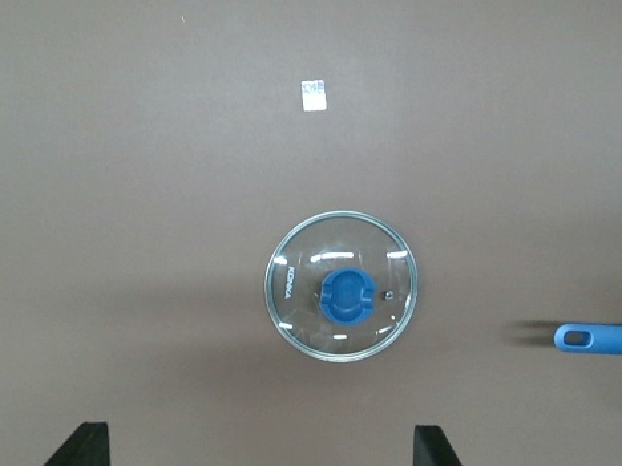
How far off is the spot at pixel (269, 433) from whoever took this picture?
Roughly 597 mm.
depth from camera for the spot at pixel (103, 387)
I'd estimate 579 mm.
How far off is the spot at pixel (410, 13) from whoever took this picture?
It's about 556 mm away.
